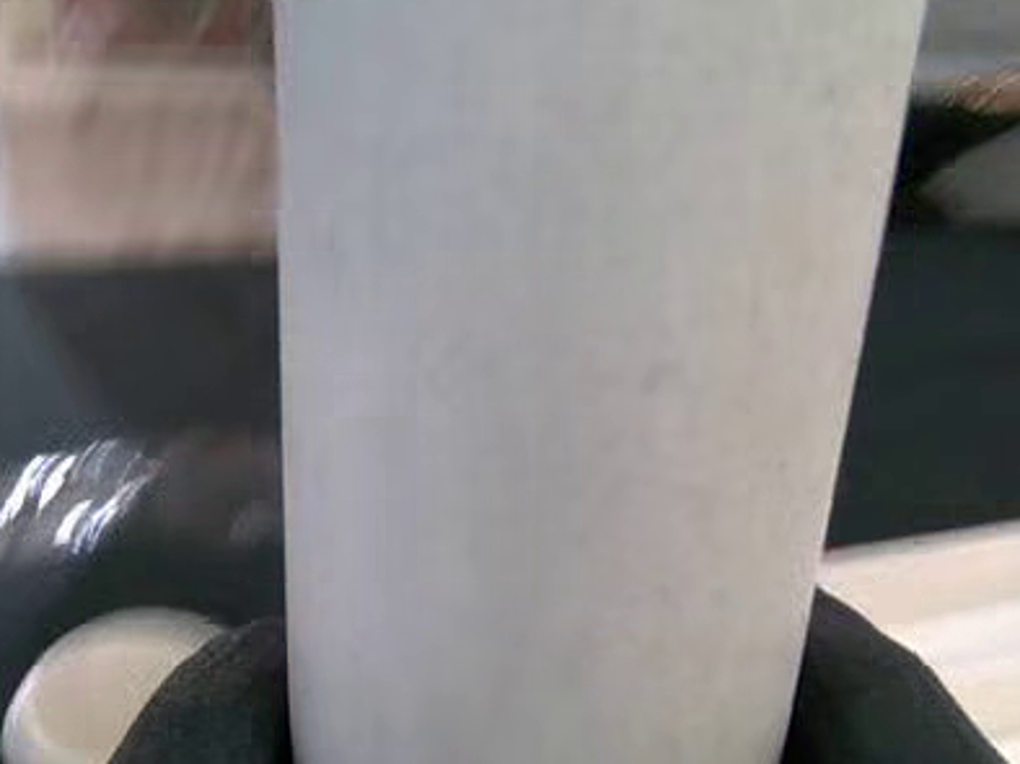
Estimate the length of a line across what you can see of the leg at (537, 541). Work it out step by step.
True span ≈ 3.4 cm
Endpoints: (286, 541), (821, 541)
Span in the image = 821 − 286 = 535 px
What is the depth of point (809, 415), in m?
0.060
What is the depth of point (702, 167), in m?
0.054
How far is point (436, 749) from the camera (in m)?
0.064
